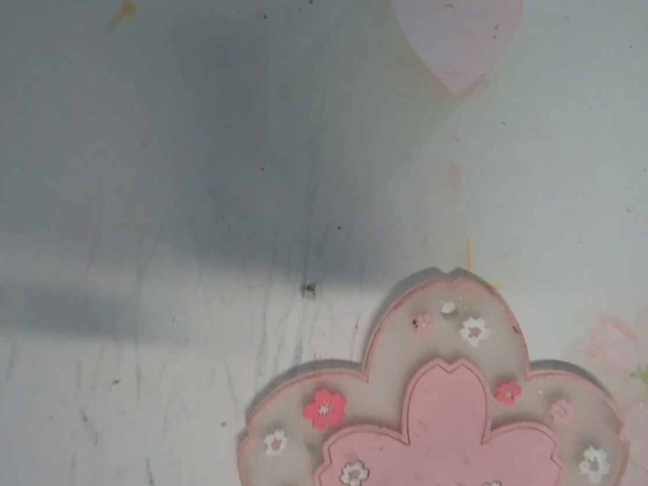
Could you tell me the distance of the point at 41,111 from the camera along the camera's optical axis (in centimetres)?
14.6

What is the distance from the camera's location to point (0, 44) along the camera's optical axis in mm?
147

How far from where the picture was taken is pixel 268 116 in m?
0.15

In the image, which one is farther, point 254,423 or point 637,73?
point 637,73

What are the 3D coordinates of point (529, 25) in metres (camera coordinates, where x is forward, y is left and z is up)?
(0.160, -0.081, 0.078)

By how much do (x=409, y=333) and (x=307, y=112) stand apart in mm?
86

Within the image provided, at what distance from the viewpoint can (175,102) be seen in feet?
0.49

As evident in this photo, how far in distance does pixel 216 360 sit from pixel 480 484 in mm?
114

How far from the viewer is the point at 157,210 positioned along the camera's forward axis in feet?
0.48

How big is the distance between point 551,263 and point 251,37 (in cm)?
13.9

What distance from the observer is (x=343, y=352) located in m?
0.14

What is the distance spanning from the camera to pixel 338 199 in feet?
0.49

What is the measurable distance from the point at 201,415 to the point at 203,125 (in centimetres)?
9.7

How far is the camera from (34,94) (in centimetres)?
14.7

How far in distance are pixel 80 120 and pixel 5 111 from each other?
22 mm

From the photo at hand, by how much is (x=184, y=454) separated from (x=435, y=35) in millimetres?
173

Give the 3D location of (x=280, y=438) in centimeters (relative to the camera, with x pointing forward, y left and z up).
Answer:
(14.0, 1.6, -6.9)

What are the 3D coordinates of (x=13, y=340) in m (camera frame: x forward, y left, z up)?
(0.139, 0.105, -0.032)

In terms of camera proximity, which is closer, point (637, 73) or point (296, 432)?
point (296, 432)

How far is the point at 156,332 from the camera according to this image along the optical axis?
14.2 cm
